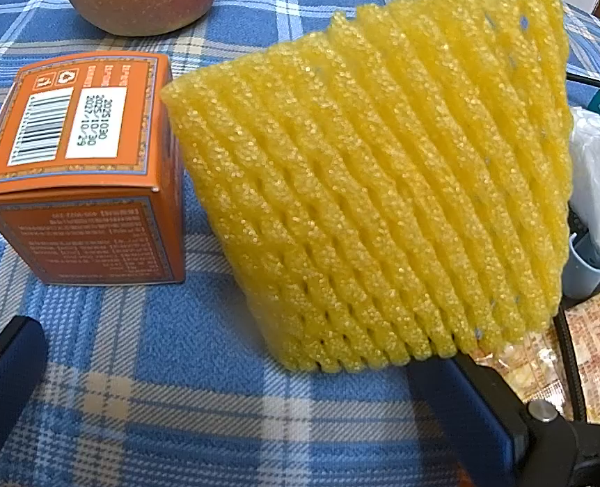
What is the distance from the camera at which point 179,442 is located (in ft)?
0.333

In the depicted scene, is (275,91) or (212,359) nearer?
(275,91)

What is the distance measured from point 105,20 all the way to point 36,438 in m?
0.173

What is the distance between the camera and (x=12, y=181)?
7.8 cm

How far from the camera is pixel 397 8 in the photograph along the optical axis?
7.0 cm

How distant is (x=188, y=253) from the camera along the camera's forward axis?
0.130 meters

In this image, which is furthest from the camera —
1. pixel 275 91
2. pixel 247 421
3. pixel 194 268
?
pixel 194 268

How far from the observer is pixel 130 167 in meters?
0.084

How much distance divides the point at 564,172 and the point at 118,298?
0.120 metres

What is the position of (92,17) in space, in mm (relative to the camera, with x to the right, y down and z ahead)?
(-93, -104, 160)

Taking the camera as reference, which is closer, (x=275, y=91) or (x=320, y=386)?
(x=275, y=91)

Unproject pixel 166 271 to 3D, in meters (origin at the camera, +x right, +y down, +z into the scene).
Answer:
(-0.038, 0.008, 0.117)

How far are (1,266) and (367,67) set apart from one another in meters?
0.128

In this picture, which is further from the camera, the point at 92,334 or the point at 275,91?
the point at 92,334

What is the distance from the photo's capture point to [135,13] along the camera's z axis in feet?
0.518

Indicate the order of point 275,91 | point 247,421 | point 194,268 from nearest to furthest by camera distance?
point 275,91
point 247,421
point 194,268

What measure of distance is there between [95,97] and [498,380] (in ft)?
0.387

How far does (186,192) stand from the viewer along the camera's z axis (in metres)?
0.138

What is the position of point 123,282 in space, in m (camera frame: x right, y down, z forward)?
(-0.052, 0.013, 0.119)

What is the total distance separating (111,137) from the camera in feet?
0.285

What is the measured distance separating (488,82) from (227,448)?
0.102 m

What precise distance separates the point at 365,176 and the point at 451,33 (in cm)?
3.1

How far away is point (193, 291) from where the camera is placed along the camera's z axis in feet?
0.402
